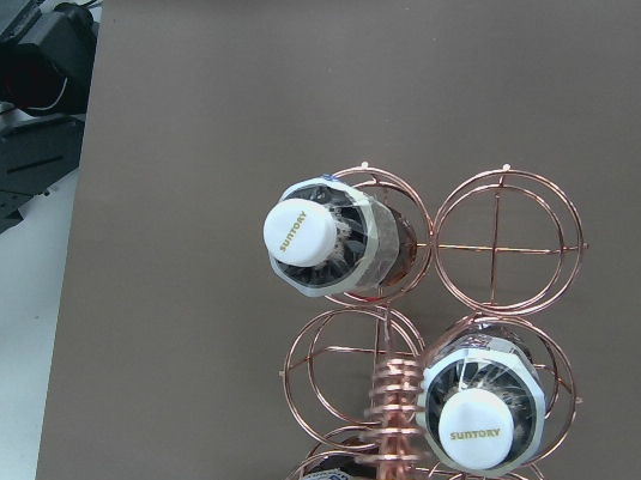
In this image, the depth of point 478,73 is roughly 48.1 cm.
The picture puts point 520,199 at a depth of 47.2 cm.
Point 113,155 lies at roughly 52.4 cm from the camera.
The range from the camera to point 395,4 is 49.4 cm.
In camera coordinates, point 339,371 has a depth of 48.8 cm.
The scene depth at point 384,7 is 49.5 cm.
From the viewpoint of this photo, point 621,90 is 46.3 cm away.
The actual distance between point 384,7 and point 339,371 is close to 32.6 cm.
